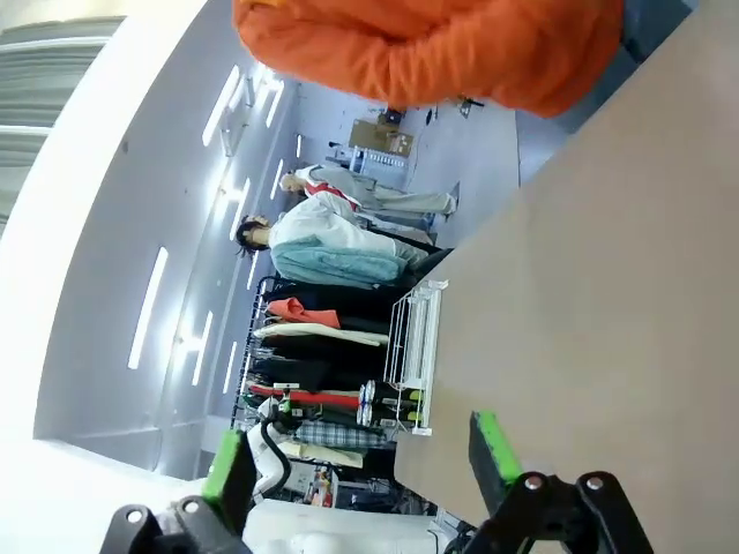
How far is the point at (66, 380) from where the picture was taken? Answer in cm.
195.9

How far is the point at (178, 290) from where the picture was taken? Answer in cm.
341.4

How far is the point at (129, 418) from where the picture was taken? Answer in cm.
269.7

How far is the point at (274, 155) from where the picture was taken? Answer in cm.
526.1

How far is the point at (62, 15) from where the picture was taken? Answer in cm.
223.0

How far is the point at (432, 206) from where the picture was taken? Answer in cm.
315.8

